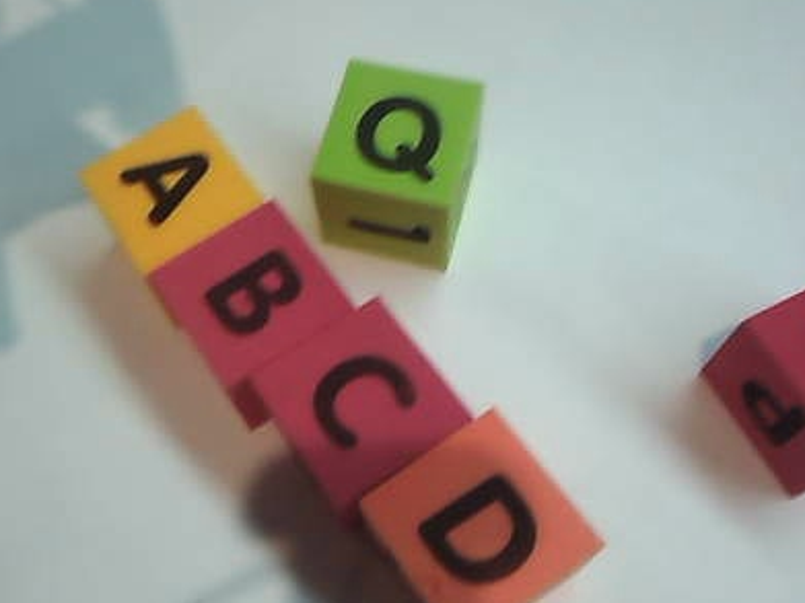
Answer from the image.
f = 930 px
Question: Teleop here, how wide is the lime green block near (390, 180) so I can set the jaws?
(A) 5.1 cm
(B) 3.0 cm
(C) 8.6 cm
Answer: (A) 5.1 cm

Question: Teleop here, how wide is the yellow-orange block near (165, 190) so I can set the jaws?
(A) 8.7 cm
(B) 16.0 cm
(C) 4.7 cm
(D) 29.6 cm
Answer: (C) 4.7 cm

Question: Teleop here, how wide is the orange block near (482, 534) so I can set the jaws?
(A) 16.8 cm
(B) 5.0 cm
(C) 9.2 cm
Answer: (B) 5.0 cm

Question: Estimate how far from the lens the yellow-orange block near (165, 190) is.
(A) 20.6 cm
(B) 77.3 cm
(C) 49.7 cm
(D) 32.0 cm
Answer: (D) 32.0 cm

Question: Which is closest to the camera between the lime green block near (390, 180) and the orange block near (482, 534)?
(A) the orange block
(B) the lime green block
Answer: (A) the orange block

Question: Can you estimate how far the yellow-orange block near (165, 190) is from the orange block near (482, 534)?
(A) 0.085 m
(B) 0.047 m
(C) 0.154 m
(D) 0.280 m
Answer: (C) 0.154 m

